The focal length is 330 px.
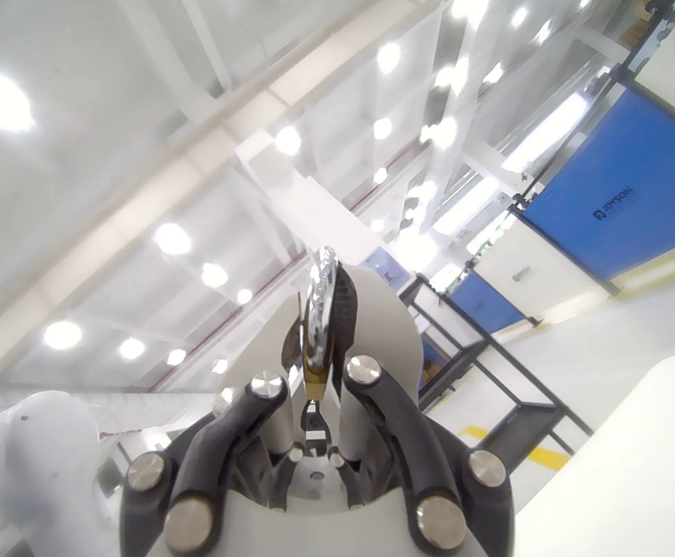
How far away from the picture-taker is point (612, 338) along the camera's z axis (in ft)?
7.113

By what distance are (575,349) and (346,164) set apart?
12.731 feet

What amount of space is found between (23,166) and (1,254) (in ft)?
3.120

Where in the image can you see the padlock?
(318,324)

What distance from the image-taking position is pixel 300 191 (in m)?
3.849

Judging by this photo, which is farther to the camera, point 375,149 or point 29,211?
point 375,149

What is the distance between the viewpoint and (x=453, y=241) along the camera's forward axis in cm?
640.0

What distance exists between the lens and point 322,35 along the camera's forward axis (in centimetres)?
364.5

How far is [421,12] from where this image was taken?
3.719 m

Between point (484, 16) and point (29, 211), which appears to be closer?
point (29, 211)

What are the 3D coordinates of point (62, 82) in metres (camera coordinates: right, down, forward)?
(-2.215, -1.589, 2.569)

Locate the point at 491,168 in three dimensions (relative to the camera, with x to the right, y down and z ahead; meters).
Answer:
(2.630, -1.882, 5.789)

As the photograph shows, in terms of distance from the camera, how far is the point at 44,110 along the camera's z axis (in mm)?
2598

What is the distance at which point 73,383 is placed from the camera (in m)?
4.222

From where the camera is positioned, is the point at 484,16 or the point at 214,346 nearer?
the point at 484,16

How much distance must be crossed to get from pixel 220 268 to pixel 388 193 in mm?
3122

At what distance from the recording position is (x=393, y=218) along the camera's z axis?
260.41 inches

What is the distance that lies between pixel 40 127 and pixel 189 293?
2561 millimetres
